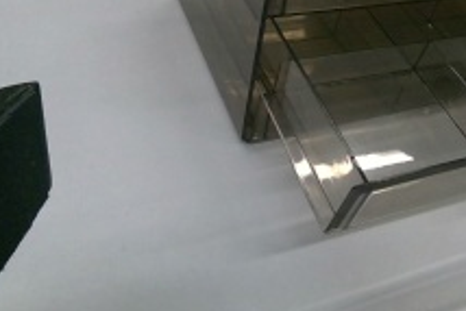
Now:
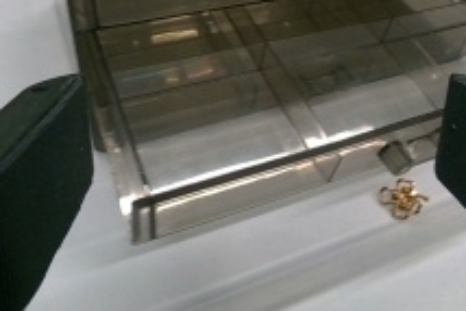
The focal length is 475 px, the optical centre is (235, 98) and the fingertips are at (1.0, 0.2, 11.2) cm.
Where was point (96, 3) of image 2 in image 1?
out of view
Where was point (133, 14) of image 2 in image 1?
[319, 2]
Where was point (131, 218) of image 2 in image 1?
[342, 204]
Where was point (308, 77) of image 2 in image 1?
[450, 80]
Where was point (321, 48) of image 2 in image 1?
out of view
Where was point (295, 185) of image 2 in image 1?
[458, 187]
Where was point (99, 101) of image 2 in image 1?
[265, 89]
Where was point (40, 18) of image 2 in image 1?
[165, 8]
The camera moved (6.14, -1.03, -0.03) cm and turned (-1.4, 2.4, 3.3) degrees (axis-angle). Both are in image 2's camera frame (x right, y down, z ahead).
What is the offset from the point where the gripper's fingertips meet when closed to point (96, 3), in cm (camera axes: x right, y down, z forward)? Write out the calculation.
In image 1: out of view, so can't triangulate
Estimated depth ≈ 17.3 cm
Right of the camera = (x - centre x) × depth / focal length = (96 - 235) × 17.3 / 475 = -5.1 cm
Down from the camera = (y - centre y) × depth / focal length = (3 - 98) × 17.3 / 475 = -3.5 cm
From the fingertips = (right, down, depth) - fingertips = (-5.1, -3.5, 17.3) - (1.0, 0.2, 11.2) = (-6.1, -3.7, 6.1) cm
Between the fingers? no
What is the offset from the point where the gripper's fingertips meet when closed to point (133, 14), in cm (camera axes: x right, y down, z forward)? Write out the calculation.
In image 1: (319, 2)
Lens distortion: small
With the camera's turn undone = (319, 2) rotated by (1.4, -2.4, -3.3) degrees = (293, -14)
Shift in x = 293 - 133 = 160 px
Pixels from centre = 293 - 235 = 58 px
Depth = (focal length × move right - pixels from centre × move ahead) / shift = (475 × 6.14 - 58 × (-0.03)) / 160 = (2916.5 - (-1.74)) / 160 = 2918.24 / 160 = 18.2 cm
Right of the camera = (x - centre x) × depth / focal length = (133 - 235) × 18.2 / 475 = -3.9 cm
Down from the camera = (y - centre y) × depth / focal length = (14 - 98) × 18.2 / 475 = -3.2 cm
From the fingertips = (right, down, depth) - fingertips = (-3.9, -3.2, 18.2) - (1.0, 0.2, 11.2) = (-4.9, -3.4, 7.0) cm
Between the fingers? no
